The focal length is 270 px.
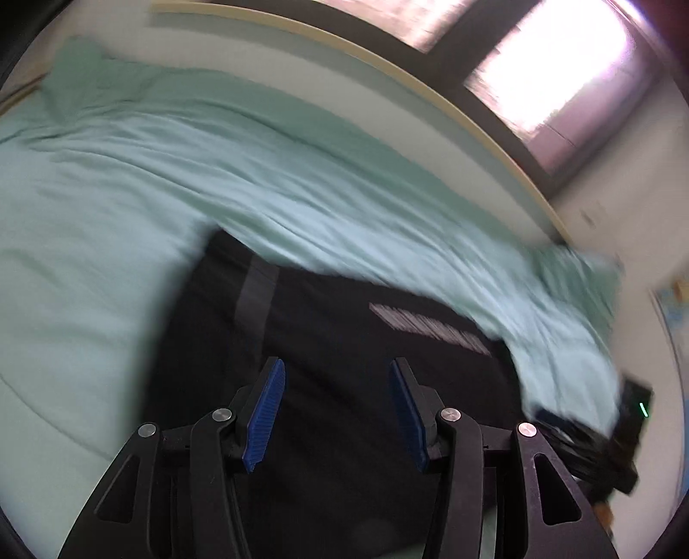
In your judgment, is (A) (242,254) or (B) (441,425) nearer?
(B) (441,425)

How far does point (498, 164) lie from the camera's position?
520 mm

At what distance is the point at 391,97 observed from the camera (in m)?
0.433

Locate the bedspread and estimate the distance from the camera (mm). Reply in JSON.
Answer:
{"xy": [129, 215], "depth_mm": 234}

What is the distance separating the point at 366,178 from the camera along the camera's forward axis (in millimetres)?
467

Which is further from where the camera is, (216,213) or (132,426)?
(216,213)

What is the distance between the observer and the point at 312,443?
19.6cm

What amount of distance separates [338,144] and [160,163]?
1.054 feet

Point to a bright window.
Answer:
(556, 65)

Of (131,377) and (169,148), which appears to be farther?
(169,148)

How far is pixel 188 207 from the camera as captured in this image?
283 millimetres

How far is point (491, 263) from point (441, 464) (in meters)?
0.627

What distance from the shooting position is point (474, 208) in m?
0.603

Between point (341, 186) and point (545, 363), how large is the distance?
63.6 centimetres

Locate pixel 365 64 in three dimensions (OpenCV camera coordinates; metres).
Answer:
(0.050, -0.449, 0.379)

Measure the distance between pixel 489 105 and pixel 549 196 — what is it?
41.9 cm

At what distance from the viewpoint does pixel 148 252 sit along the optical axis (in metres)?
0.235

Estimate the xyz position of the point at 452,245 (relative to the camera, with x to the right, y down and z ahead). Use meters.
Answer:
(0.240, -0.100, 0.529)

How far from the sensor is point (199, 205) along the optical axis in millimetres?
292

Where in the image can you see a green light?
[646, 413]
